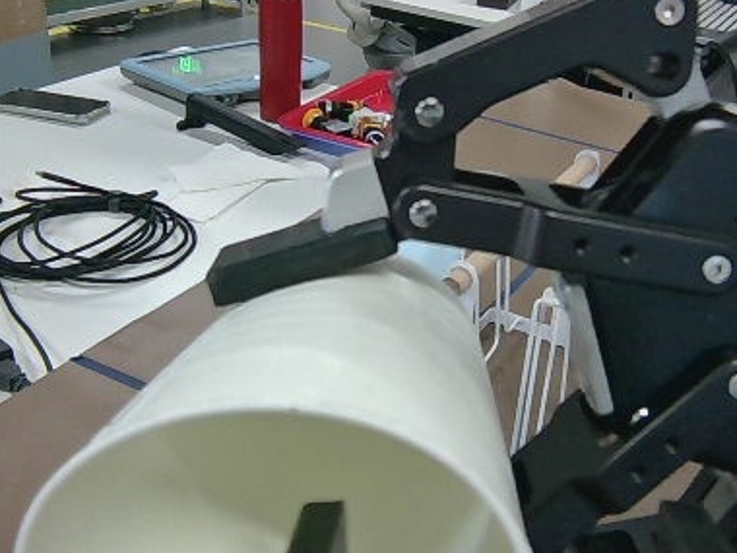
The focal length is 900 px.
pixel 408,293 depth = 18 centimetres
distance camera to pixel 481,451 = 14 centimetres
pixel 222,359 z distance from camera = 16 centimetres
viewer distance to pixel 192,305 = 79 centimetres
